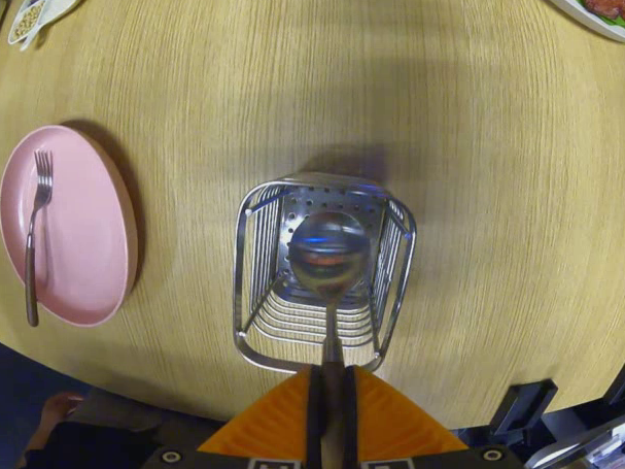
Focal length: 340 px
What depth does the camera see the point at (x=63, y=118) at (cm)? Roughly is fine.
25

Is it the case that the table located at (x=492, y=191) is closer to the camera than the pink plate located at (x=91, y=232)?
yep

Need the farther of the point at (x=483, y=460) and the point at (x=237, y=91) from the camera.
point at (x=237, y=91)

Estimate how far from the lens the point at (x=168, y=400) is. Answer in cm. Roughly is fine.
34

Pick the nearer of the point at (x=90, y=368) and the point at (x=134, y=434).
point at (x=134, y=434)

